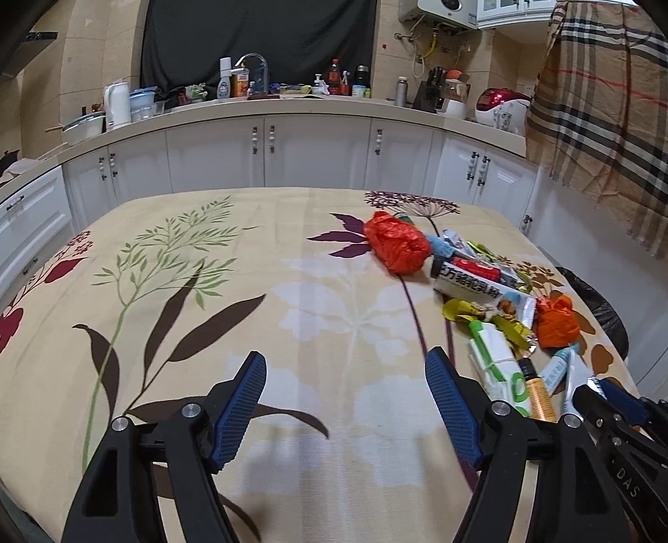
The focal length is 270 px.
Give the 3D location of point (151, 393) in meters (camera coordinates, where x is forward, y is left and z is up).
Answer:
(0.131, 0.119, -0.076)

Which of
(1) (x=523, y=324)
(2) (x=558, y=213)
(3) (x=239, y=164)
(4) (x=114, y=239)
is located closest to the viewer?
(1) (x=523, y=324)

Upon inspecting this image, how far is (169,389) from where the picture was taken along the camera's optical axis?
0.137 metres

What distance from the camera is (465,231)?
1.155ft

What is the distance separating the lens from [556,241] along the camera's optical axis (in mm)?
553

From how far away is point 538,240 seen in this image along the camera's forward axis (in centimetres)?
62.0

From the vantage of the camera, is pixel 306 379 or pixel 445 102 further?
pixel 445 102

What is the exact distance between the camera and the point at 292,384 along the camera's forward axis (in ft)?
0.505

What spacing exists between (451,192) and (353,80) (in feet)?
3.212

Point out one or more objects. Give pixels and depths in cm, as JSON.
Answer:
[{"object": "counter", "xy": [275, 108], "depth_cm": 90.6}]

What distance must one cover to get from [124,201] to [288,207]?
1.153 m

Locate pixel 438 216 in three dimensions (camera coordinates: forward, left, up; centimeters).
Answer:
(39.2, -16.1, 8.7)

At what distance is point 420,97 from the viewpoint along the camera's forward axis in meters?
1.292

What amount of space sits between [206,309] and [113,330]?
91 mm

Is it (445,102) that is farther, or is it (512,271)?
(445,102)

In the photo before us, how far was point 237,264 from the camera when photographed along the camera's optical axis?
25.5 centimetres

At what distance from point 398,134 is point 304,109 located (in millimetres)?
418

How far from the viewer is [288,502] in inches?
3.68
